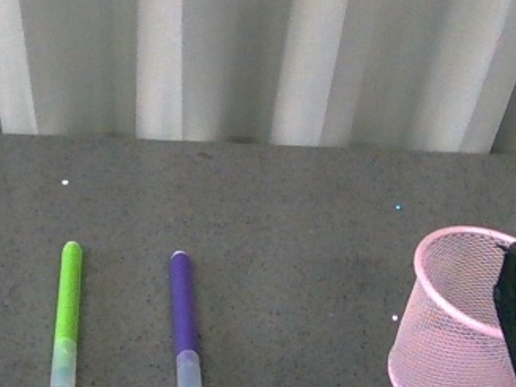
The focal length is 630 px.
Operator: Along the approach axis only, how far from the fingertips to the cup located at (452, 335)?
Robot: Around 166 millimetres
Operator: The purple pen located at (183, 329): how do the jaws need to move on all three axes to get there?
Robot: Left: 6 millimetres / down: 265 millimetres / forward: 235 millimetres
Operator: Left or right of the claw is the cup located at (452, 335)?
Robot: Right
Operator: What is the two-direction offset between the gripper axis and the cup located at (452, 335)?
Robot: Right: 141 millimetres / down: 197 millimetres
